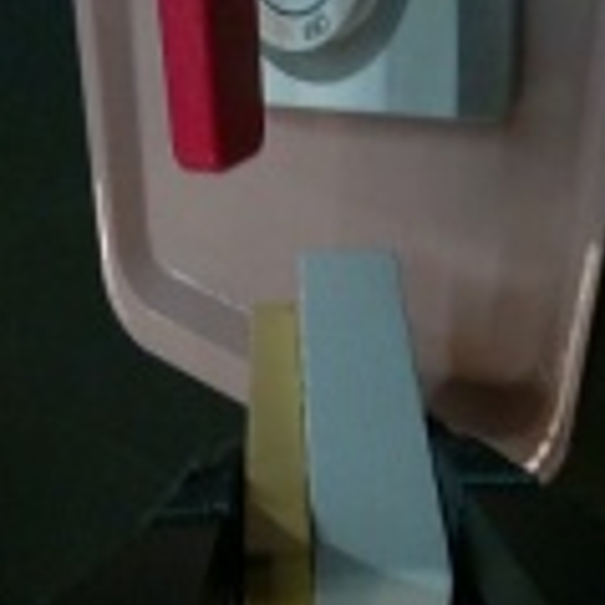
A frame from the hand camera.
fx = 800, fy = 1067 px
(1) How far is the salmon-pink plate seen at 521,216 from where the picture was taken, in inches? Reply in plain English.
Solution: The camera sees the salmon-pink plate seen at 521,216 at a depth of 8.4 in.
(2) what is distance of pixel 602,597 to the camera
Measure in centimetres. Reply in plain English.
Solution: The distance between the lens and pixel 602,597 is 8.5 cm.
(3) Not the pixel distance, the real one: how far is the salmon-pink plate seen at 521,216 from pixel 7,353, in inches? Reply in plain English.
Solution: The Euclidean distance from the salmon-pink plate seen at 521,216 to pixel 7,353 measures 8.8 in.
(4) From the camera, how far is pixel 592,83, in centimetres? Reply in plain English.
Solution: The camera sees pixel 592,83 at a depth of 19.1 cm.
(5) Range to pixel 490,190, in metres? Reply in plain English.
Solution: Pixel 490,190 sits 0.215 m from the camera.
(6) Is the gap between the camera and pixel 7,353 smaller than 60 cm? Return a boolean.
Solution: True
